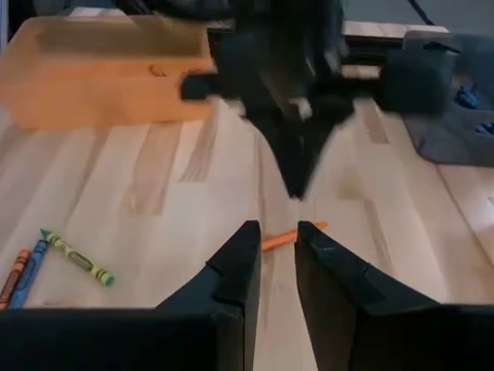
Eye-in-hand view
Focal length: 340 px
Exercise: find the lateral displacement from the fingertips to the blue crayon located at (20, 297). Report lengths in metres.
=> left by 0.194 metres
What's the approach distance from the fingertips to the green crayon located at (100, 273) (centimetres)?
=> roughly 14.0 centimetres
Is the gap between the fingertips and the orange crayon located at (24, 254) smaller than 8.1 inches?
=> no
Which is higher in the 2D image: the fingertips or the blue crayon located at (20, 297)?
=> the fingertips
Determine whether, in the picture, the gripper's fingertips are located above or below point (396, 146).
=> below
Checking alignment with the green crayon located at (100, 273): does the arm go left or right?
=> left
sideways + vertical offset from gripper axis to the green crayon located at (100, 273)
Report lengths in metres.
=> left by 0.138 metres and down by 0.114 metres
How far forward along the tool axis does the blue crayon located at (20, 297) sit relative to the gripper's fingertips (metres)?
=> roughly 0.118 metres
